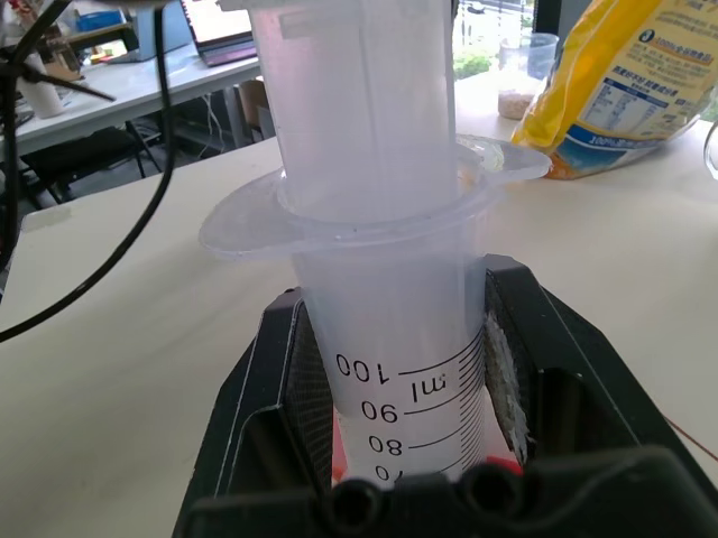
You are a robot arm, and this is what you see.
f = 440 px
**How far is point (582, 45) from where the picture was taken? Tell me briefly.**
Maybe 35.5 cm.

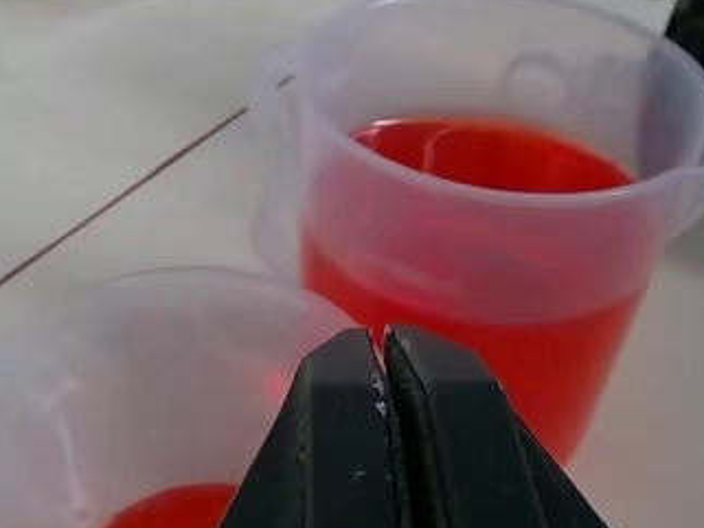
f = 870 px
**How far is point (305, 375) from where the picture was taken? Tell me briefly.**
Maybe 7.9 cm.

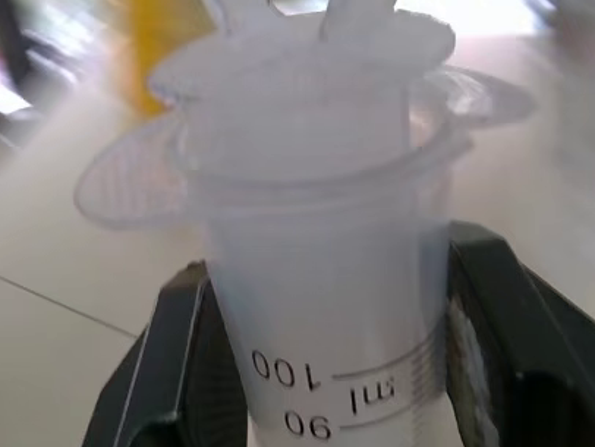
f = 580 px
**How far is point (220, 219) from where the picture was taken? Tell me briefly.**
Maybe 6.9 cm.

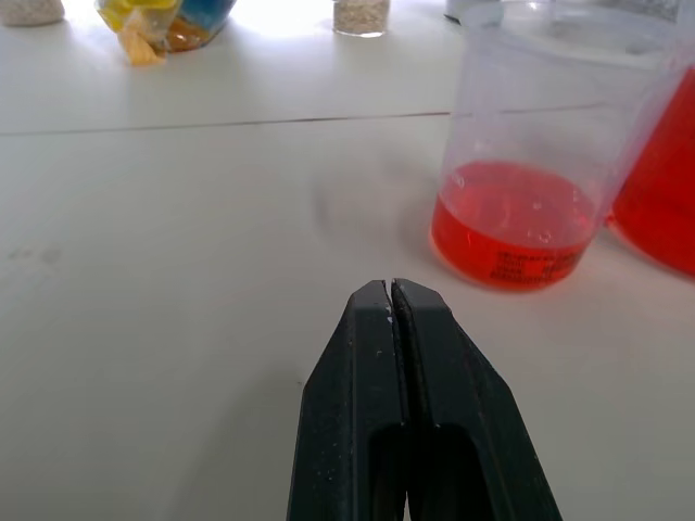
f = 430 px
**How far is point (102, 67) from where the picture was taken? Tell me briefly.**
Maybe 36.8 cm.

